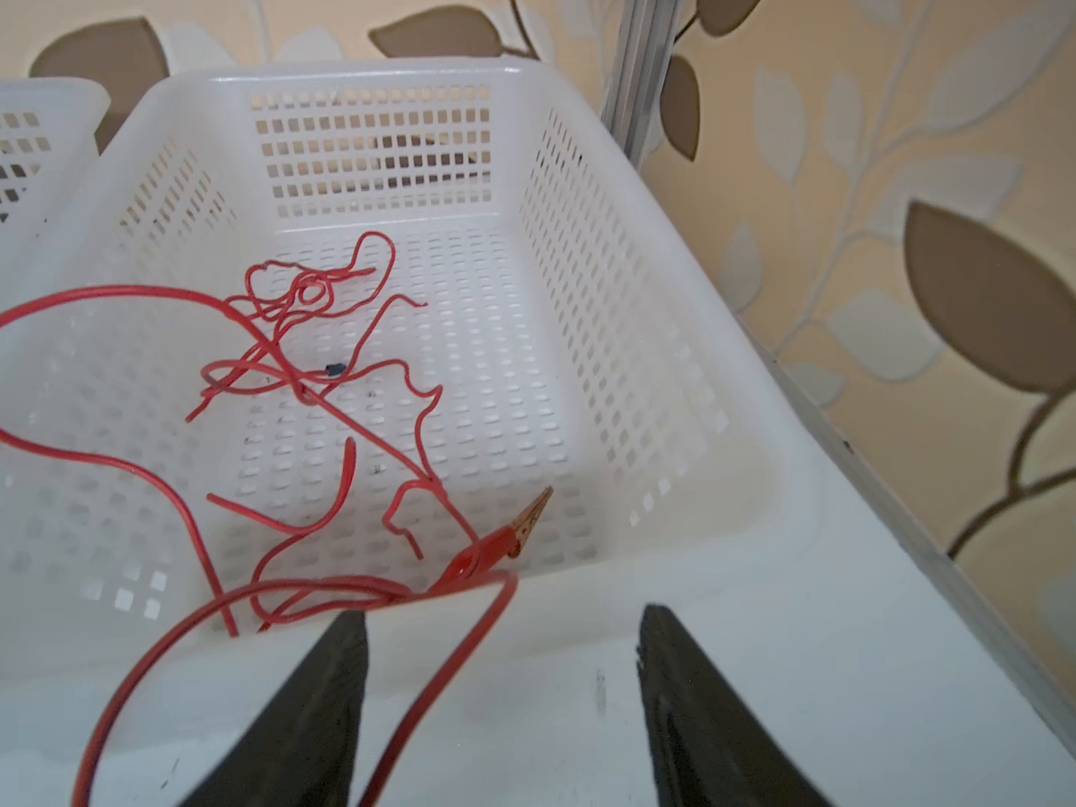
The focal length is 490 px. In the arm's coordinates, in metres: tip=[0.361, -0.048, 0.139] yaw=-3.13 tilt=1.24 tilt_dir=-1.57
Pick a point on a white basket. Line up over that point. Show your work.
White basket: at (20, 574)
Where the gripper would land: (492, 674)
Error right in the picture ≈ -0.137 m
Error up in the picture ≈ 0.029 m
Picture right, in the arm's axes = (cos(yaw), sin(yaw)) = (cos(-3.13), sin(-3.13)) = (-1.000, -0.012)
Picture up, in the arm's axes = (-sin(yaw), cos(yaw)) = (0.012, -1.000)
Move = error right × picture right + error up × picture up = -0.137 × (-1.000, -0.012) + 0.029 × (0.012, -1.000) = (0.137, -0.027) m
New position = tip + move = (0.361, -0.048) + (0.137, -0.027) = (0.498, -0.075) m
Distance to move = √(0.137² + (-0.027)²) = 0.140 m
Lined up already (within 0.02 m)? 0.140 ≥ 0.02, so no
